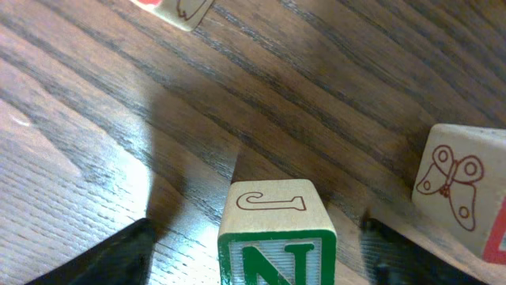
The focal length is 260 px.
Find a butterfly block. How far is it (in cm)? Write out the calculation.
Position in the image: (459, 191)
Edge pixels: (459, 126), (459, 239)
Span in the image = 239 − 126 = 113 px
True span ≈ 3.3 cm
Distance from the camera = focal length × true span / span in the image = 260 × 3.3 / 113 = 7.6 cm
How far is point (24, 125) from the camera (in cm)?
8.6
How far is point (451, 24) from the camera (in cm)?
7.7
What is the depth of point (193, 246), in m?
0.099
